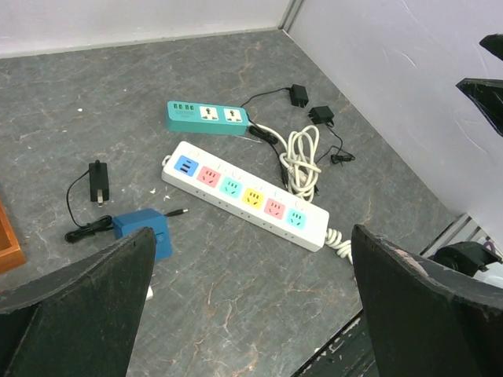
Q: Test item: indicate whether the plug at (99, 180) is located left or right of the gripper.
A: Confirmed: left.
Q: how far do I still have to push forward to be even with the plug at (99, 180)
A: The plug at (99, 180): 248 mm.
